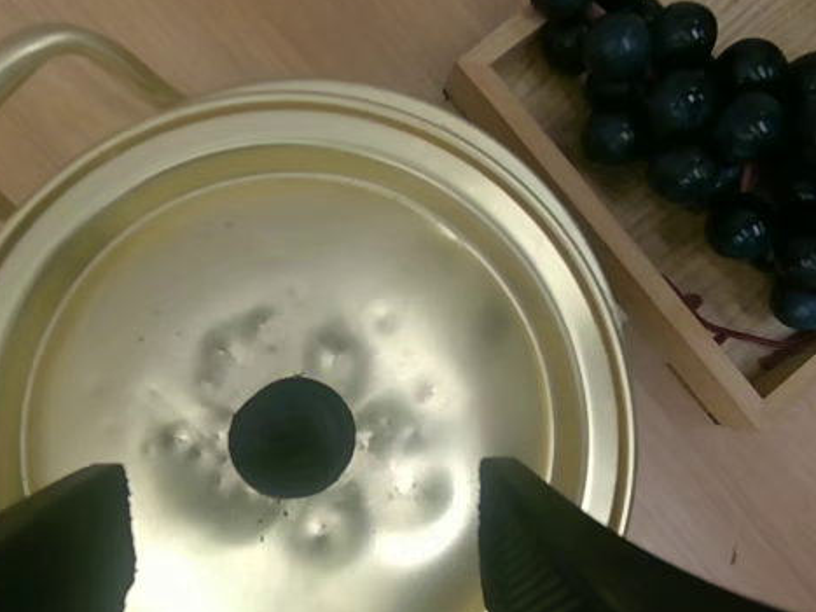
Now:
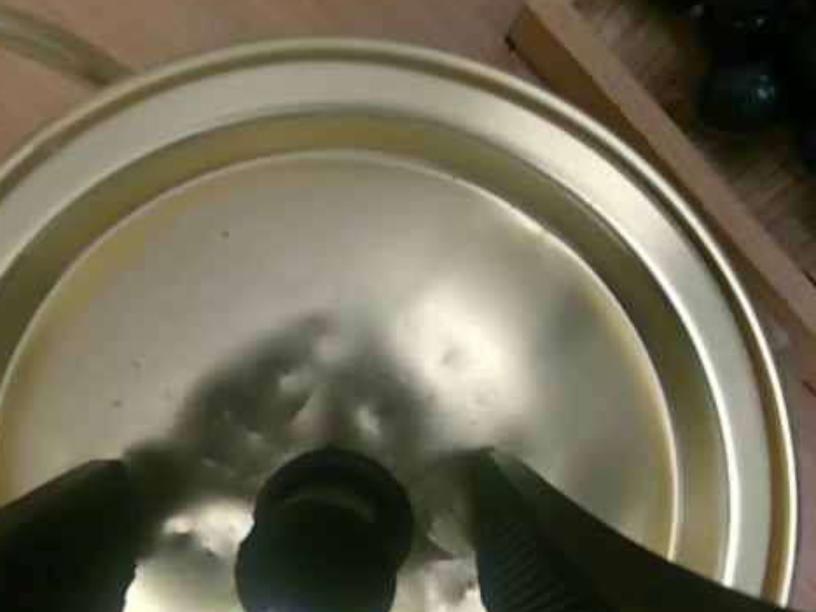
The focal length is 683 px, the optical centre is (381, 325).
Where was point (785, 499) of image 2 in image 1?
[627, 411]
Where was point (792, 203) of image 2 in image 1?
[655, 224]
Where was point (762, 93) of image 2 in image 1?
[625, 136]
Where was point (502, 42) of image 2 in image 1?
[440, 94]
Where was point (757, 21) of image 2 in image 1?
[623, 87]
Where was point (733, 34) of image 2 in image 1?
[604, 93]
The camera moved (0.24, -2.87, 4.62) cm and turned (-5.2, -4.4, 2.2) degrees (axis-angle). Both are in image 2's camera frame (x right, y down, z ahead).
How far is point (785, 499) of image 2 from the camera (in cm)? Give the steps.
Match in image 1: (627, 411)
Lens distortion: small
With the camera's turn undone = (627, 411) rotated by (5.2, 4.4, -2.2) degrees = (688, 340)
Disparity in y = 340 - 499 = -159 px
Pixels from centre = 340 - 325 = 15 px
Depth = (focal length · move down - pixels from centre · move ahead) / disparity = (683 · (-2.87) - 15 · 4.62) / (-159) = (-1960.21 - 69.3) / (-159) = -2029.51 / (-159) = 12.8 cm
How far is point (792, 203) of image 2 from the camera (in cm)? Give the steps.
Match in image 1: (655, 224)
Lens distortion: small
With the camera's turn undone = (655, 224) rotated by (5.2, 4.4, -2.2) degrees = (718, 143)
Disparity in x = 718 - 792 = -74 px
Pixels from centre = 718 - 381 = 337 px
Depth = (focal length · move right - pixels from centre · move ahead) / disparity = (683 · 0.24 - 337 · 4.62) / (-74) = (163.92 - 1556.94) / (-74) = -1393.02 / (-74) = 18.8 cm
